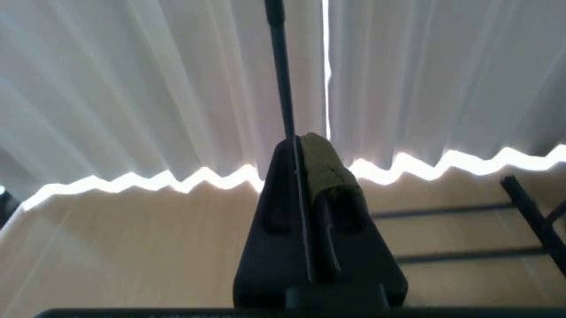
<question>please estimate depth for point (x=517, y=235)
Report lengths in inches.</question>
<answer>33.6 inches.</answer>
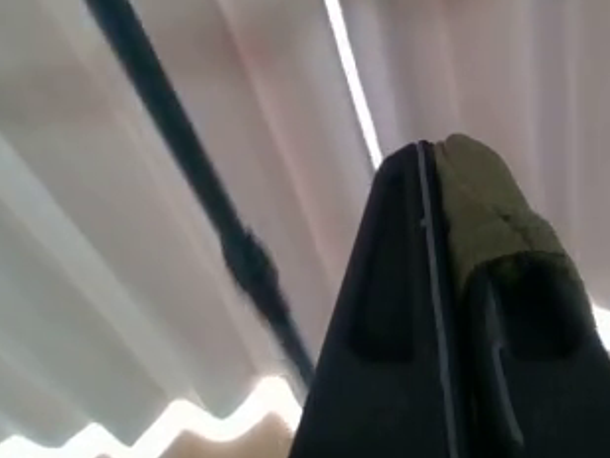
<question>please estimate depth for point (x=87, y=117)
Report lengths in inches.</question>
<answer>29.4 inches.</answer>
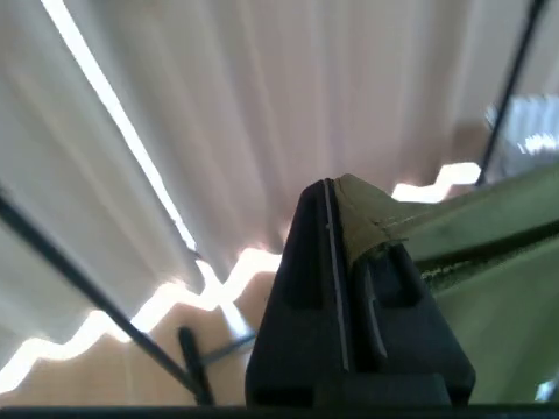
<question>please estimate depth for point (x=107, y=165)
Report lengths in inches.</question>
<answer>29.0 inches.</answer>
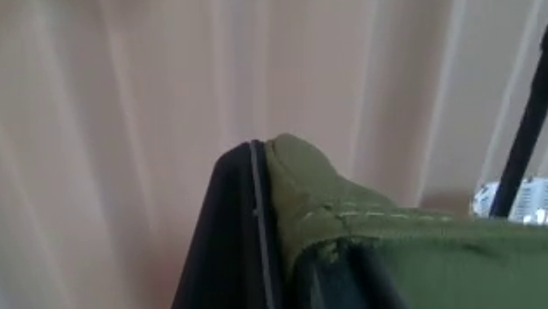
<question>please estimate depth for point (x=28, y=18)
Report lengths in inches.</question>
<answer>21.2 inches.</answer>
